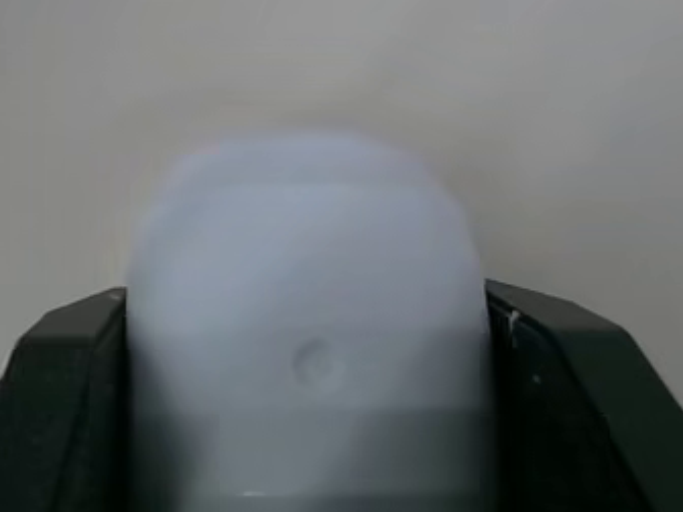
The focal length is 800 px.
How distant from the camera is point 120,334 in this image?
0.262ft

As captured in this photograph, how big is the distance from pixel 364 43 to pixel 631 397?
2.30 inches

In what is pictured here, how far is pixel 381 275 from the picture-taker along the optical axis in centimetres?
7.9

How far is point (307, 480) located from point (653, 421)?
2.9cm

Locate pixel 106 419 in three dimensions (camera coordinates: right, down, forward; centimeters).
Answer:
(-2.2, 1.5, 7.1)

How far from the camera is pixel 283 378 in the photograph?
2.92 inches

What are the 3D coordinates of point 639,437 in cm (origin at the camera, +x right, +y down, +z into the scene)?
(2.3, 1.4, 6.5)

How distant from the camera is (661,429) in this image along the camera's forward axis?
0.216 ft

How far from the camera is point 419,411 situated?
3.00 inches

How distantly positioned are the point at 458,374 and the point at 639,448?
0.063 ft

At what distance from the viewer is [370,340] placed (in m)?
0.076

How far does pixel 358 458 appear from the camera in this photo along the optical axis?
7.4cm

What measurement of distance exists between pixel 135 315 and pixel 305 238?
0.064 ft

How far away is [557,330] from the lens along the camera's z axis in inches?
2.97

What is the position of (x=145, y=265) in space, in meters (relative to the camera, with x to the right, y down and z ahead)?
(-0.021, 0.001, 0.083)

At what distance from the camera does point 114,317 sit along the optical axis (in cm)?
8.0
